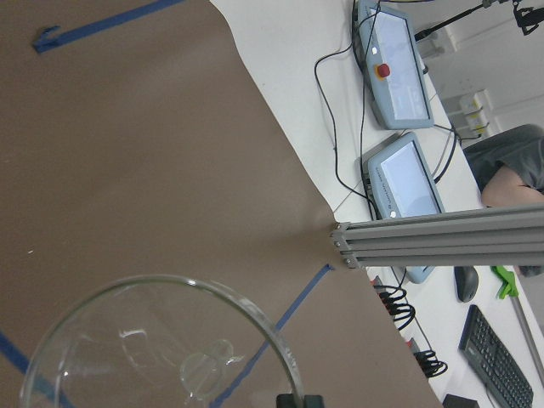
Tell me the distance from the viewpoint to the spot at pixel [26, 236].
Roughly 338 millimetres
Out of the spot at pixel [354, 264] and the spot at pixel [436, 308], which is closer in?
The spot at pixel [354, 264]
Q: distance between the spot at pixel [329, 226] and the spot at pixel [354, 264]?
Roughly 68 millimetres
